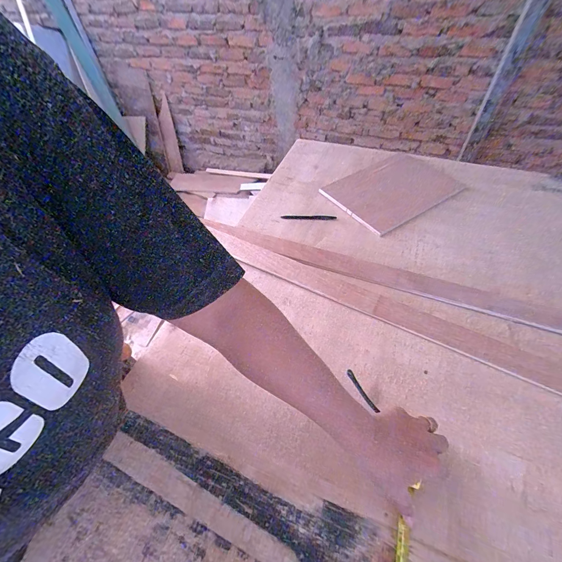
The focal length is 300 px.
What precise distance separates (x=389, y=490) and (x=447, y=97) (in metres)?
1.82

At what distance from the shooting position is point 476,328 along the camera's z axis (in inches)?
22.22

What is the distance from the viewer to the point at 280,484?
16.86 inches

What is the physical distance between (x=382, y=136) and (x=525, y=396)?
5.241 feet

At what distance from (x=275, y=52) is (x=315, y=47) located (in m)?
0.23

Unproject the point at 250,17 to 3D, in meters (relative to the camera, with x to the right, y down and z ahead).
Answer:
(-0.151, -1.299, 1.458)

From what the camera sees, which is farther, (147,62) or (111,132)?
(147,62)

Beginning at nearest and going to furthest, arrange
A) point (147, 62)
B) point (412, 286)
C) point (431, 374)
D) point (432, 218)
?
1. point (431, 374)
2. point (412, 286)
3. point (432, 218)
4. point (147, 62)

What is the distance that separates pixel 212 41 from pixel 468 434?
2.00 meters

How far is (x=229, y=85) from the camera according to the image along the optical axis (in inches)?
68.10

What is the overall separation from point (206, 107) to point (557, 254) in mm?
1965

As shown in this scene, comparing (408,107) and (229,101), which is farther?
(229,101)

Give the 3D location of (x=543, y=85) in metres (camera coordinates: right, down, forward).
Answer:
(1.164, -0.869, 1.312)

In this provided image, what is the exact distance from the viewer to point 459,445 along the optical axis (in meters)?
0.45

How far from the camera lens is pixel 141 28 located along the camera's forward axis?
5.287 ft

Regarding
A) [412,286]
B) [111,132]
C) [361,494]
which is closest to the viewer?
[111,132]

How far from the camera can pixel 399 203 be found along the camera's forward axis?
0.81m

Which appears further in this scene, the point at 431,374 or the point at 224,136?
the point at 224,136

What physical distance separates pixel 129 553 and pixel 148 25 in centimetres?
218.0

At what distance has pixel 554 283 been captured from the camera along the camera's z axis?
0.63 meters

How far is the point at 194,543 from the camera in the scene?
390 mm

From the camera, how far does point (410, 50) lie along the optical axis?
1445 mm

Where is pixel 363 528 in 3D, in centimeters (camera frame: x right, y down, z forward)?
(11.1, 33.0, 39.5)
